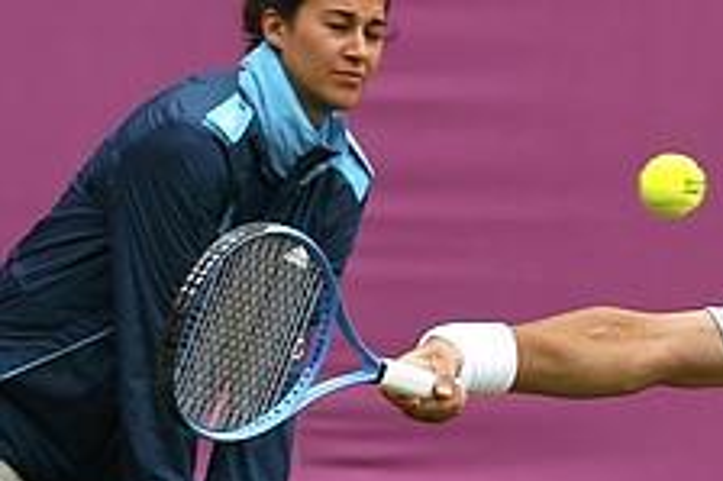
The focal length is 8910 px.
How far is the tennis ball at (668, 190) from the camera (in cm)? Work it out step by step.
Opposite edges: (636, 185), (709, 185)
True size ≈ 10.9 cm
Apparent size = 709 - 636 = 73 px
Distance = focal length * true size / apparent size = 8910 * 10.9 / 73 = 1330.4 cm
